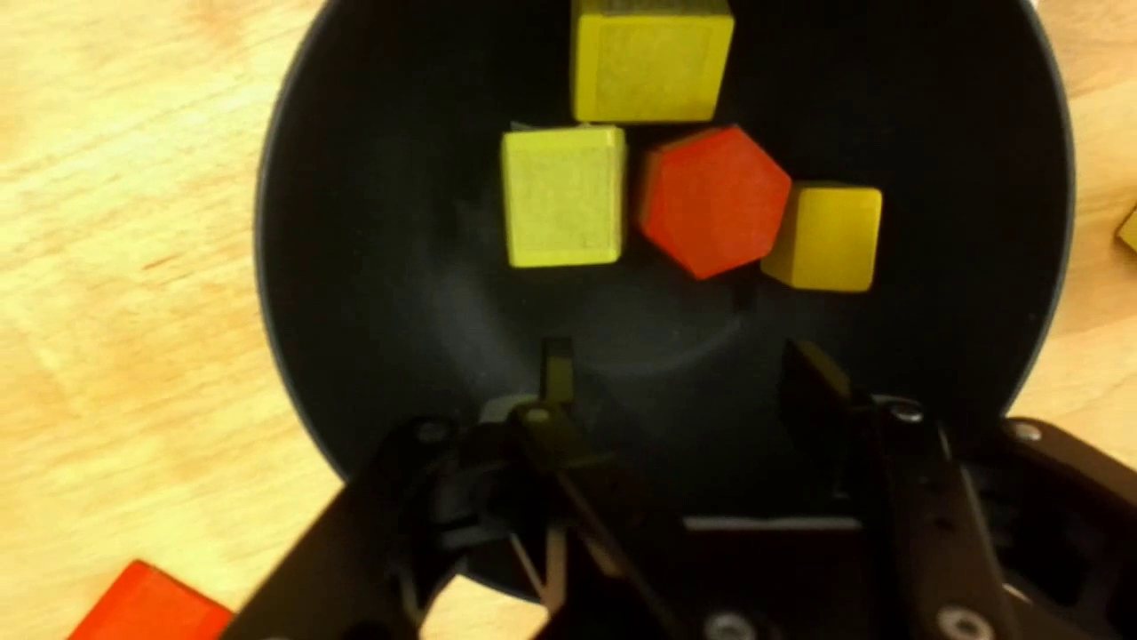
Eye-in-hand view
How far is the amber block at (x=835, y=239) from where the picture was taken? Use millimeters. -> 172 mm
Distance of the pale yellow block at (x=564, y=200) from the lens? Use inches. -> 6.6 in
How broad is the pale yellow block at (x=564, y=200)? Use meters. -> 0.031 m
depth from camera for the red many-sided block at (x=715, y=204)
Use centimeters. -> 16.9 cm
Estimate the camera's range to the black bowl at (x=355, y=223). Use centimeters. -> 16.5 cm
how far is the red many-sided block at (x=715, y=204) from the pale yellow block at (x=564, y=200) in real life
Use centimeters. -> 3.9 cm
